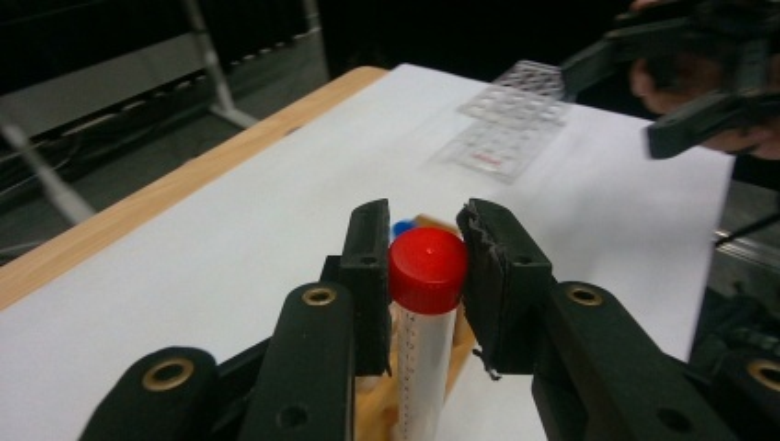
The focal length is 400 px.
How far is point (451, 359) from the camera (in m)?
0.289
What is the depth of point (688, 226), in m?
0.389
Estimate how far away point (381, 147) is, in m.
0.524
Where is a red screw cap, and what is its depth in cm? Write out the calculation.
Location: (429, 261)
Endpoints: (427, 228), (427, 313)
Apparent size = 313 - 228 = 85 px
Physical size ≈ 1.9 cm
Depth = focal length * physical size / apparent size = 400 * 1.9 / 85 = 8.9 cm
